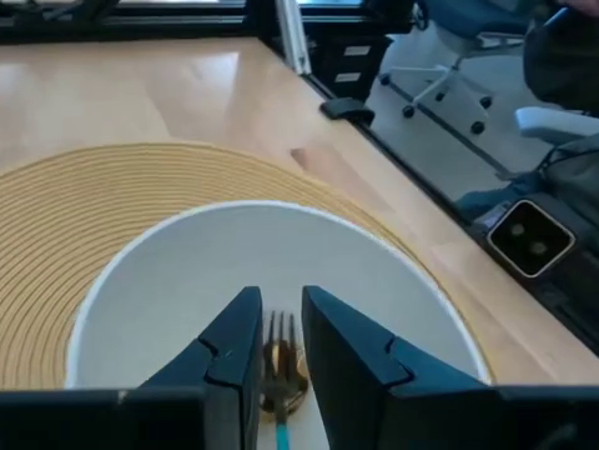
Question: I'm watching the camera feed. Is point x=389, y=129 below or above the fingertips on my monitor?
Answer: Above.

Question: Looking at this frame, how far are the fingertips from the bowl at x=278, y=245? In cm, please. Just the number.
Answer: 9.6

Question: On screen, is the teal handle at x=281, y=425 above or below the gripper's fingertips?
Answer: Below.

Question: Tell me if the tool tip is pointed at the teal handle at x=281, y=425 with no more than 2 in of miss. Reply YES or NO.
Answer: NO.

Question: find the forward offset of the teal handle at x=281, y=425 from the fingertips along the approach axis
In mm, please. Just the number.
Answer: 49

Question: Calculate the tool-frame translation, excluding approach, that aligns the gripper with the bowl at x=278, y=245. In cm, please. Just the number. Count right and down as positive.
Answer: 0.8, 2.2

